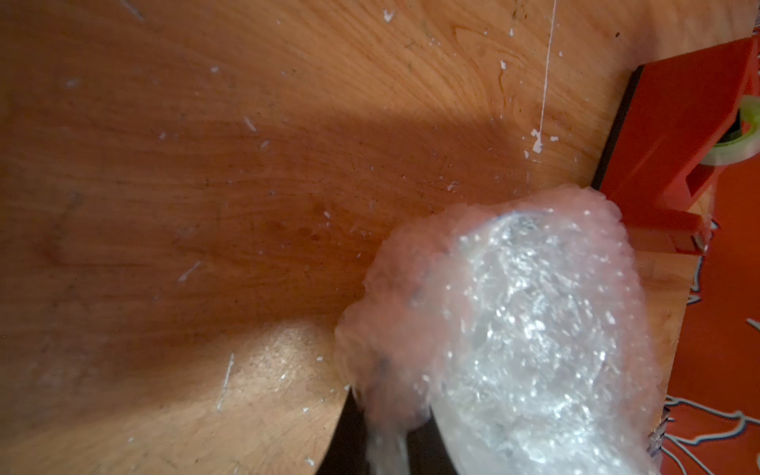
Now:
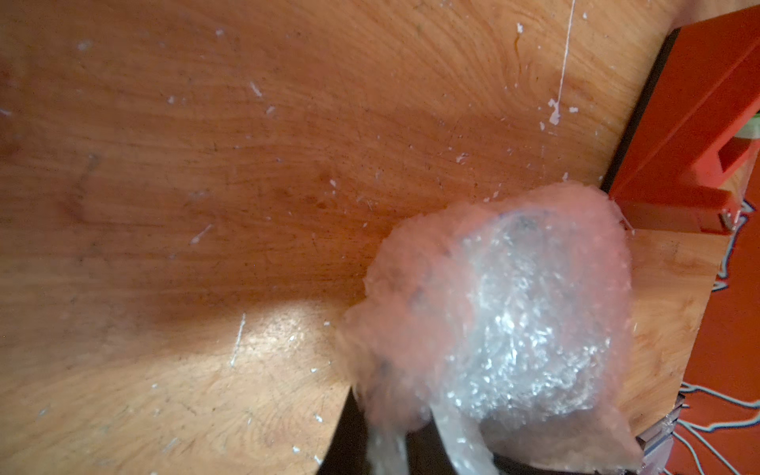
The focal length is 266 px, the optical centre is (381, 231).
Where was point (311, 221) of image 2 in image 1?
[304, 254]
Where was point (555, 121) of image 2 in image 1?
[538, 150]
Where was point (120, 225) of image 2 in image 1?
[102, 265]
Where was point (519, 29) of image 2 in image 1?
[502, 65]
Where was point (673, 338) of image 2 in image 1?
[656, 352]
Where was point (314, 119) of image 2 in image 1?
[308, 152]
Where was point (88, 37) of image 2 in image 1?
[76, 75]
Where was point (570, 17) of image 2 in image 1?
[548, 55]
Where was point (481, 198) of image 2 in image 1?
hidden
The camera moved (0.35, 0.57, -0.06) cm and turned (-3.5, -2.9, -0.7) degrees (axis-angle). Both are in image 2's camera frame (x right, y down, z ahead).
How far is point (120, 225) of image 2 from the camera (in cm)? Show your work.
Match in image 1: (102, 265)
Lens distortion: small
Without the rotation = (102, 265) rotated by (3.5, 2.9, 0.7) degrees = (130, 244)
Disparity in y = 244 − 225 = 19 px
Pixels from centre = 244 − 231 = 13 px
Depth = (focal length × move down − pixels from centre × move ahead) / disparity = (266 × 0.57 − 13 × (-0.06)) / 19 = (151.62 − (-0.78)) / 19 = 152.4 / 19 = 8.0 cm
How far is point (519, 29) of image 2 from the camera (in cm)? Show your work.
Match in image 1: (502, 65)
Lens distortion: small, but non-square pixels can throw off triangulation
Estimated depth ≈ 14.7 cm
